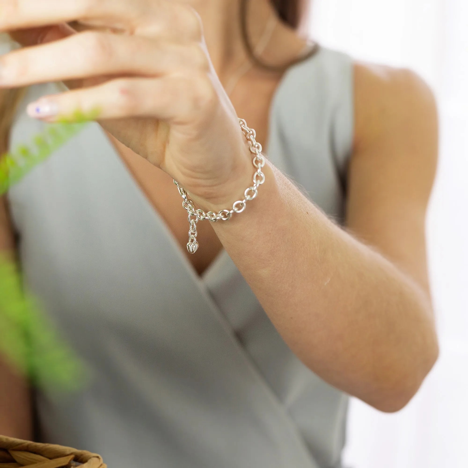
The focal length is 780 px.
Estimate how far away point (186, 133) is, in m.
0.41
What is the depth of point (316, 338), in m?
0.56
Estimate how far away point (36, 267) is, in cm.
67.4
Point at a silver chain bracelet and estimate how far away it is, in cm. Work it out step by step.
Position in the image: (236, 204)
Opposite edges: (187, 249), (261, 145)
Apparent span = sqrt((261 - 187)^2 + (249 - 145)^2) = 128 px
Actual span: about 7.5 cm
Distance from the camera = focal length * actual span / apparent span = 780 * 7.5 / 128 = 45.7 cm
